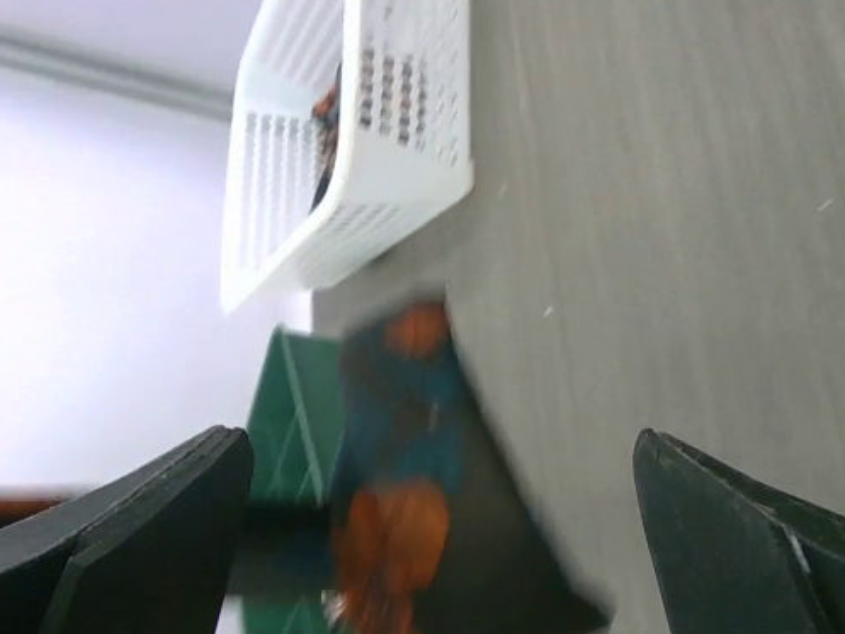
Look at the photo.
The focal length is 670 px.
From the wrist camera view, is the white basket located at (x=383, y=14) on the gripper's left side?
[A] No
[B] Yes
B
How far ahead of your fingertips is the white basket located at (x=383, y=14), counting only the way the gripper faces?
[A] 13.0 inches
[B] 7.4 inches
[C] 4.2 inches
A
